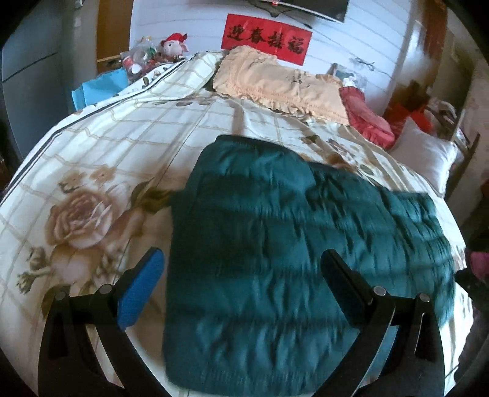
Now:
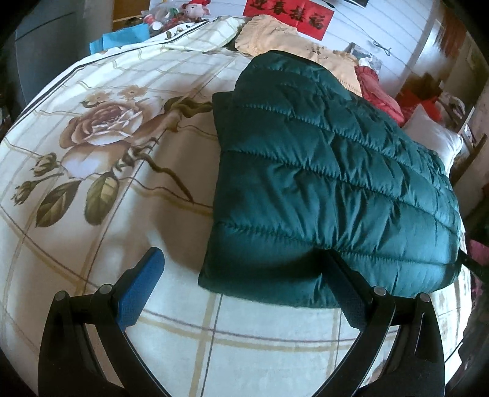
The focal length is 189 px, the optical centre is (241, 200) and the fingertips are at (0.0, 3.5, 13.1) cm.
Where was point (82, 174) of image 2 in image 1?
[70, 279]
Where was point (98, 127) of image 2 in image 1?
[75, 224]
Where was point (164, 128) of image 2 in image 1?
[129, 235]
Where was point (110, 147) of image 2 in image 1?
[87, 251]
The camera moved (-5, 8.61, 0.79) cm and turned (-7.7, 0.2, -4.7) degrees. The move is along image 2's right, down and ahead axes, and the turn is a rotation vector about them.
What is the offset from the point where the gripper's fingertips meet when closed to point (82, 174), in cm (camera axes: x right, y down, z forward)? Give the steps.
In image 1: (70, 279)
Lens distortion: too large to triangulate
Estimated depth ≈ 14.3 cm
Right of the camera ≈ -16.7 cm
Down from the camera ≈ -2.7 cm
Offset = (right, down, depth) - fingertips = (-16.7, -2.7, 14.3) - (0.0, 3.5, 13.1) = (-16.7, -6.2, 1.2) cm
Would the fingertips close on that exact spot? no
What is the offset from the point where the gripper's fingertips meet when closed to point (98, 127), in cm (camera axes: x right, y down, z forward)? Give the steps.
In image 1: (75, 224)
Lens distortion: too large to triangulate
Estimated depth ≈ 18.3 cm
Right of the camera ≈ -19.0 cm
Down from the camera ≈ -9.7 cm
Offset = (right, down, depth) - fingertips = (-19.0, -9.7, 18.3) - (0.0, 3.5, 13.1) = (-19.0, -13.2, 5.2) cm
Would the fingertips close on that exact spot? no
